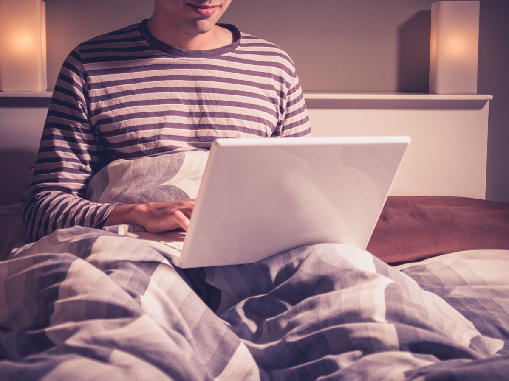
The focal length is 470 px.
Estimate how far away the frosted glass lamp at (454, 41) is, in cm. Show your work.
Edges: (455, 0), (452, 94)
Actual size ≈ 36.3 cm
Size in pixels = √((455 - 452)² + (94 - 0)²) = 94 px
Depth = focal length · actual size / size in pixels = 470 · 36.3 / 94 = 181.5 cm
